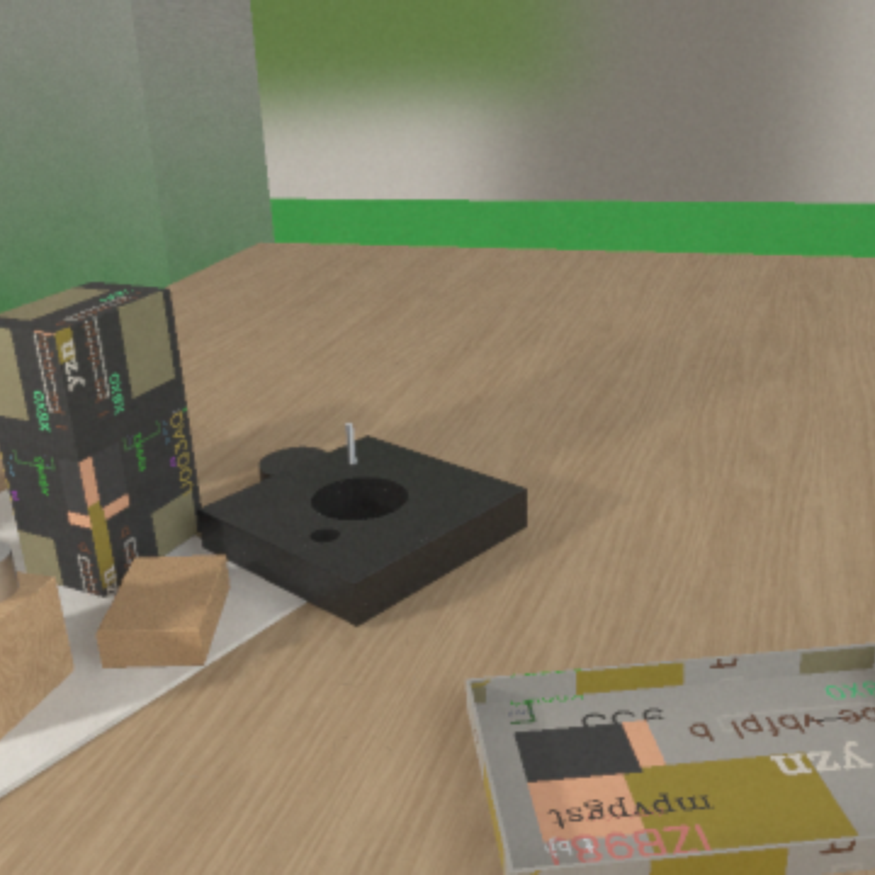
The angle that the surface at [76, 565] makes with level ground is 90°.
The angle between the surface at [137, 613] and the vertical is 90°.
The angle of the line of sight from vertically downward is 67°.
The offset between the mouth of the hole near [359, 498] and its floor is 1.8 cm.
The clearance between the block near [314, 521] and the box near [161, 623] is 1.7 cm.
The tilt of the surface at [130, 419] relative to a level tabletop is 90°.
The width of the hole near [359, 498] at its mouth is 5.4 cm.
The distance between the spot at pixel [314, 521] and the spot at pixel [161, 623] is 10.8 cm.
